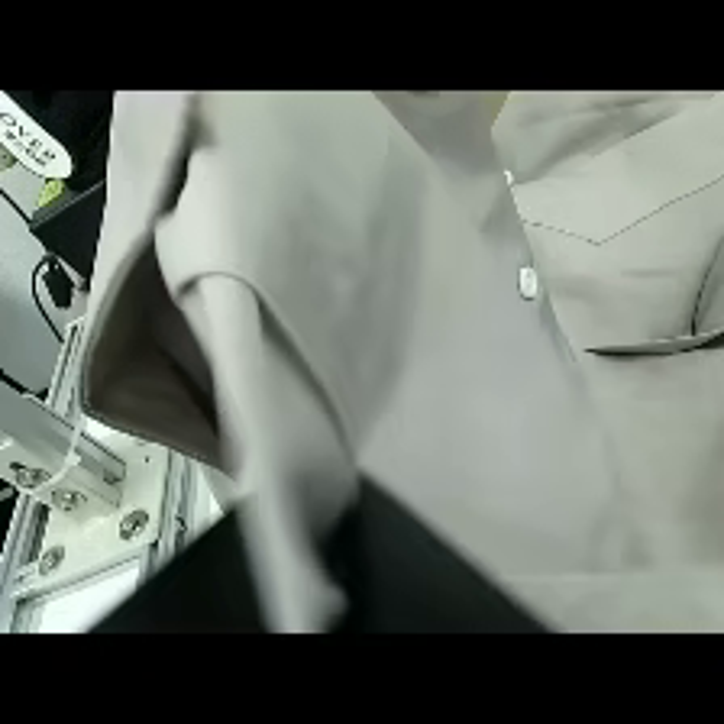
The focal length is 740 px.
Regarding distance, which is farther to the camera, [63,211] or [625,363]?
[63,211]

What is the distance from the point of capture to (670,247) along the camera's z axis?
35.4 cm

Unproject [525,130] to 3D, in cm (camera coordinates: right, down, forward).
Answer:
(13.4, -17.2, 47.3)

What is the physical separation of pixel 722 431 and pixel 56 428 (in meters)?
0.362

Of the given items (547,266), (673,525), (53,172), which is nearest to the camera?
(673,525)

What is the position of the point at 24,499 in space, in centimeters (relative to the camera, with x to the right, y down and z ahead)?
(-21.6, 7.3, 55.5)

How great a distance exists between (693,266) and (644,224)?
0.134 feet

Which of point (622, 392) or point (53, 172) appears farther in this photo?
point (53, 172)

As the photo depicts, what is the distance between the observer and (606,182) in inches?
16.00

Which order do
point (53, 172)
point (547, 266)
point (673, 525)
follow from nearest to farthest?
point (673, 525)
point (547, 266)
point (53, 172)

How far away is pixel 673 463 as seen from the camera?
296mm

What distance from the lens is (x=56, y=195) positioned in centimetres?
65.7

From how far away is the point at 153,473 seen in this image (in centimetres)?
48.6

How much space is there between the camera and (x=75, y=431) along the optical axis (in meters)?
0.476

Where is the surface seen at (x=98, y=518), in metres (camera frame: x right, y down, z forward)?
(-0.142, 0.077, 0.488)

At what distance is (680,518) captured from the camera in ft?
0.927

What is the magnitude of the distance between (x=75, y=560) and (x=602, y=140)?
41.1 centimetres

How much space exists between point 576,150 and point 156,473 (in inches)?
12.87

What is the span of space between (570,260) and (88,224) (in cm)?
43.6

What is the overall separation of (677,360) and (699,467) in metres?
0.054

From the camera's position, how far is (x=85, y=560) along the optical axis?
0.472 meters

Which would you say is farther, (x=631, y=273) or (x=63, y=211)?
(x=63, y=211)

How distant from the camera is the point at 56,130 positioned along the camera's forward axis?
1.930 ft
